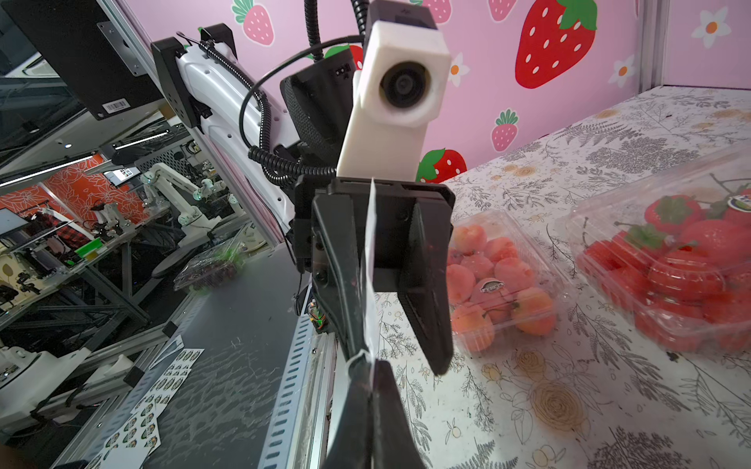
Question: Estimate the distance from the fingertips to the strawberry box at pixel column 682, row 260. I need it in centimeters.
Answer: 28.7 centimeters.

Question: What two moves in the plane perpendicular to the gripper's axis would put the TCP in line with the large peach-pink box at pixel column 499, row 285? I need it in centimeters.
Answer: 13.8 centimeters to the right, 9.0 centimeters down.

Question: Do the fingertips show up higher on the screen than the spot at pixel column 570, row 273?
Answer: No.

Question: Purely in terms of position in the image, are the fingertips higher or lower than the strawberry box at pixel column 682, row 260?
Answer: Lower.

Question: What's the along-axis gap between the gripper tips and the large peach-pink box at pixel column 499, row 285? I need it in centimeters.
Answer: 17.0 centimeters.

